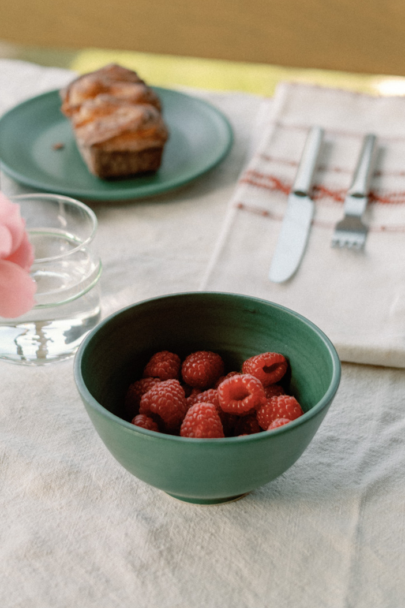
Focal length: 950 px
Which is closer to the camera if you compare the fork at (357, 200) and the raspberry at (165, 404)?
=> The raspberry
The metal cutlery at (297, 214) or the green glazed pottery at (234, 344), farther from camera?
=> The metal cutlery
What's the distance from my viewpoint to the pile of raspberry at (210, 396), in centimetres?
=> 49.9 centimetres
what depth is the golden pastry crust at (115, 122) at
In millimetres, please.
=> 747 millimetres
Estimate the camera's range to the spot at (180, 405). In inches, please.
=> 19.4 inches
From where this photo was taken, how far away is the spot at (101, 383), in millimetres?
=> 507 millimetres
